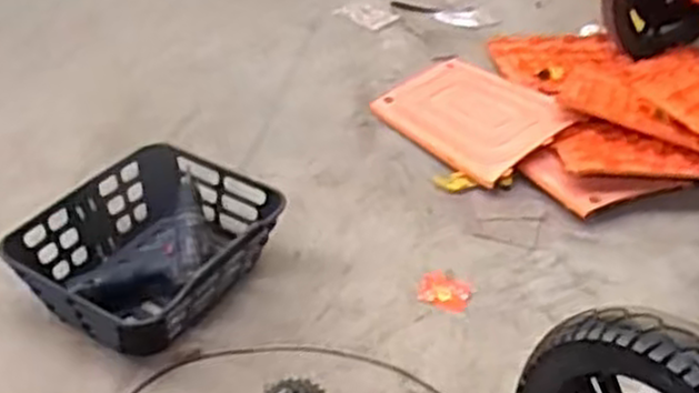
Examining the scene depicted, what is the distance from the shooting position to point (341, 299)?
3.979 ft

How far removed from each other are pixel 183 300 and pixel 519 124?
27.89 inches

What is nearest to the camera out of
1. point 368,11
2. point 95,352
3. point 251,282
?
point 95,352

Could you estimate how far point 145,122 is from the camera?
62.12 inches

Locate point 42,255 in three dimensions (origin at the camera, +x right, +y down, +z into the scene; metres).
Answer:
(-0.422, 0.082, 1.176)

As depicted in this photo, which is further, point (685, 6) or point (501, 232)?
point (685, 6)

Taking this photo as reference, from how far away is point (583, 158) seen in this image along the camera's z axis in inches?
54.77

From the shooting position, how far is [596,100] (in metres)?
1.527

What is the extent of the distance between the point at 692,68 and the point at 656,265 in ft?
1.596

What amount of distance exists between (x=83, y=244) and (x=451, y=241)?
0.551 m

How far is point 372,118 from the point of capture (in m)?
1.583

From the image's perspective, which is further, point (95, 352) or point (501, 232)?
point (501, 232)

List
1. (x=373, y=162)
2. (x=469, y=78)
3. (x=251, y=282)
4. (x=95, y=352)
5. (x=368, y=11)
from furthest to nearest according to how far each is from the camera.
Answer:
(x=368, y=11)
(x=469, y=78)
(x=373, y=162)
(x=251, y=282)
(x=95, y=352)

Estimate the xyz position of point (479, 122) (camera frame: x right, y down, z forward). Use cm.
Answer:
(23.6, -13.4, 152.9)

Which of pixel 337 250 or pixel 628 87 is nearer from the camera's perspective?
pixel 337 250

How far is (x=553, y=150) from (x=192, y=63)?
2.382 ft

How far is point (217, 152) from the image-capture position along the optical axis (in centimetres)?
147.9

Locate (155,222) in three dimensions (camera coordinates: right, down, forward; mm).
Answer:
(-294, 40, 1288)

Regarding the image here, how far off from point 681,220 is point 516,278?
0.362m

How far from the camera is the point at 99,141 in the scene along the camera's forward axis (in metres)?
1.558

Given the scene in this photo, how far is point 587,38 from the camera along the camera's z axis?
185.0 cm

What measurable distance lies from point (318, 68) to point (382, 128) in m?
0.222

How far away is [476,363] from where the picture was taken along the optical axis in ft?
3.657
